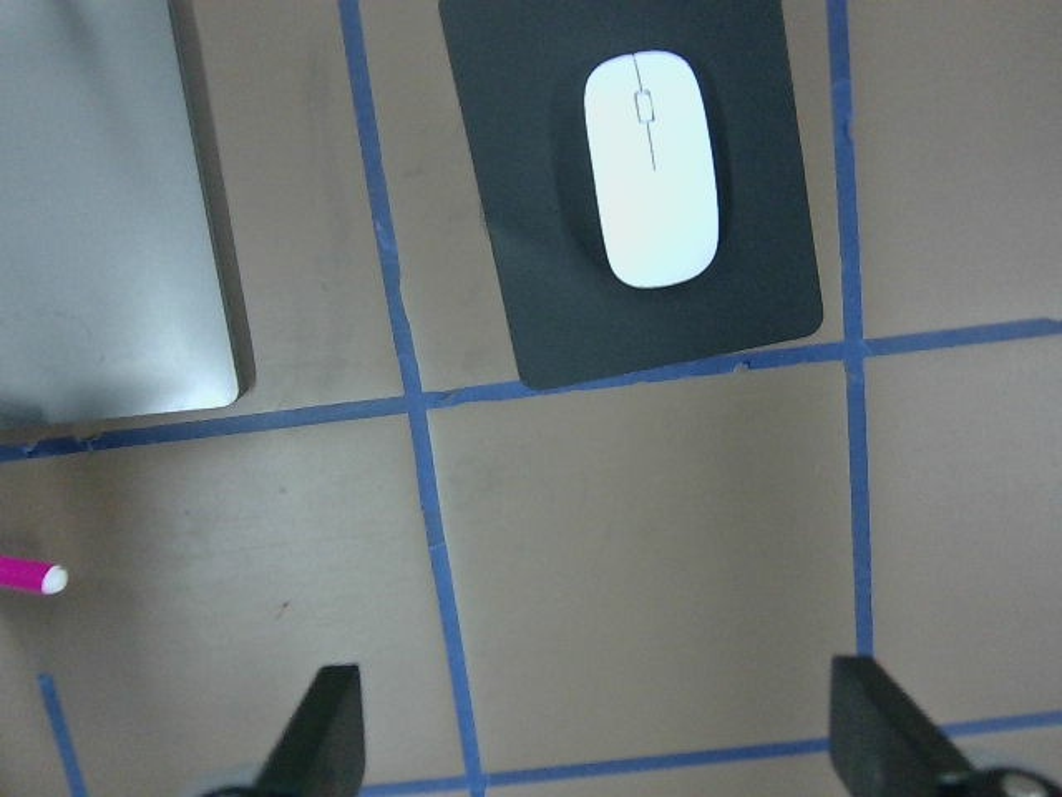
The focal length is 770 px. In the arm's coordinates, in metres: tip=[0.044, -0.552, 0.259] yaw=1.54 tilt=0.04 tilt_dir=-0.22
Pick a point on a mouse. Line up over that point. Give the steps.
Mouse: pixel (643, 103)
Spot straight below the gripper: (563, 439)
Error right in the image ≈ 0.040 m
Error up in the image ≈ 0.166 m
Image right, in the arm's axes = (cos(yaw), sin(yaw)) = (cos(1.54), sin(1.54)) = (0.031, 1.000)
Image up, in the arm's axes = (-sin(yaw), cos(yaw)) = (-1.000, 0.031)
Move = error right * image right + error up * image up = 0.040 * (0.031, 1.000) + 0.166 * (-1.000, 0.031) = (-0.165, 0.045) m
Goal = tip + move = (0.044, -0.552) + (-0.165, 0.045) = (-0.121, -0.507) m
Length of the move = sqrt((-0.165)^2 + 0.045^2) = 0.171 m
Lined up to begin with (within 0.02 m)? 0.171 >= 0.02, so no
